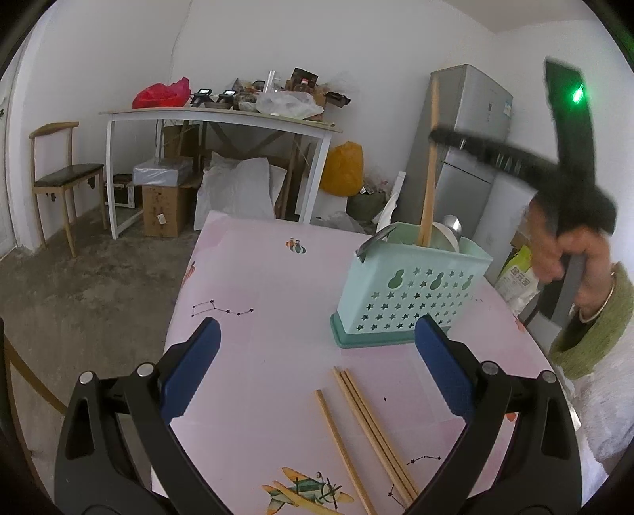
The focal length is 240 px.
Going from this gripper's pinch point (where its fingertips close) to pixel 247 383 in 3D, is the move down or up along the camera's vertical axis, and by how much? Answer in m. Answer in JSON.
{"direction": "down", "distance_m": 0.091}

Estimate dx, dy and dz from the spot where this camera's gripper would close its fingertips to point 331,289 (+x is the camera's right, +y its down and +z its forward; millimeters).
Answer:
(20, 23, 242)

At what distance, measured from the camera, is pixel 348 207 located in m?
1.929

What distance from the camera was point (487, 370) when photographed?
0.200 ft

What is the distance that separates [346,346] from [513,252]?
4.864 feet

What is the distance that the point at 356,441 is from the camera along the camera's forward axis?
17.1 cm

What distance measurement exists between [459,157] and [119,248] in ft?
7.693

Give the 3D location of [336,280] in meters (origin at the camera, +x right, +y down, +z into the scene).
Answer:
(0.029, 0.047, 0.398)

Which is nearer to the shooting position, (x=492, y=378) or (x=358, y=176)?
(x=492, y=378)

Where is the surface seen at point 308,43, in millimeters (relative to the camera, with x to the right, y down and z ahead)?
(-87, -1832, 1558)

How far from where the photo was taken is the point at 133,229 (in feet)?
3.845

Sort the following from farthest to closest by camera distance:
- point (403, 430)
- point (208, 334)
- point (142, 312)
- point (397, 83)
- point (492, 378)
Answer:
point (397, 83) > point (142, 312) > point (403, 430) > point (208, 334) > point (492, 378)

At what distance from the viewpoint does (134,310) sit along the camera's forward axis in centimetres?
72.4

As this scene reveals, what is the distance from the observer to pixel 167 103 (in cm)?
82.6

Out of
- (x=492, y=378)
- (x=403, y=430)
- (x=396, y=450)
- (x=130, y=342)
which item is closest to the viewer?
(x=492, y=378)

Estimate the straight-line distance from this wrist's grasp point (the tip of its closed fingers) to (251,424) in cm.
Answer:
13.3

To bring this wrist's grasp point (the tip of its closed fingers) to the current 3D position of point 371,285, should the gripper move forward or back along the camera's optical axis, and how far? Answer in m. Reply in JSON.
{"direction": "forward", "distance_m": 0.102}

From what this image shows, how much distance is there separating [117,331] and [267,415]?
2.683 ft

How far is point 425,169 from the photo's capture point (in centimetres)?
182.1

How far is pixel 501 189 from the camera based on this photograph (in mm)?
1637

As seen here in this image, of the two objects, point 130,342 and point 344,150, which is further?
point 344,150

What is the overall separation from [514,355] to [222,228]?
61.5cm

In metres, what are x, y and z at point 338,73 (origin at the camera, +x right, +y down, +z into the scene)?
(0.163, -1.499, 1.641)

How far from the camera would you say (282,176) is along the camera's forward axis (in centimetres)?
150.1

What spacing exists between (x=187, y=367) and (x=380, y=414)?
0.681 feet

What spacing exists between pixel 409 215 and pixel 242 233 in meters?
1.844

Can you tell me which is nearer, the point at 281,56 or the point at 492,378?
the point at 492,378
